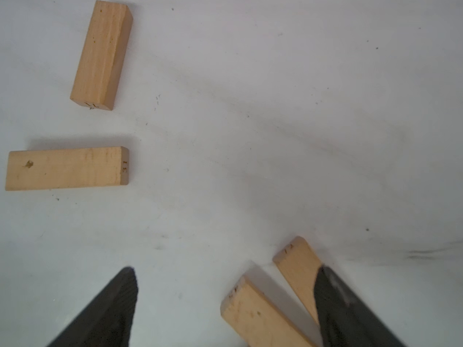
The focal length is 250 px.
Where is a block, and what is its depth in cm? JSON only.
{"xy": [100, 64], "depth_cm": 17.6}
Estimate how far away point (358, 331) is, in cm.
6.6
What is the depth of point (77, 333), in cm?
6.3
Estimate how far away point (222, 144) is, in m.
0.183
